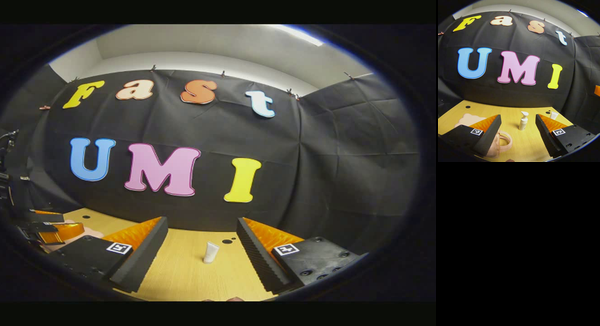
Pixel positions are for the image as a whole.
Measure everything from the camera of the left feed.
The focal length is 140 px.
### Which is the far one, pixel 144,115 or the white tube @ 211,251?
pixel 144,115

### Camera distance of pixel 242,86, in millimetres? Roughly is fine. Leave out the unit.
750

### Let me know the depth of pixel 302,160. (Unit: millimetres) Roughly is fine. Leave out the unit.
793

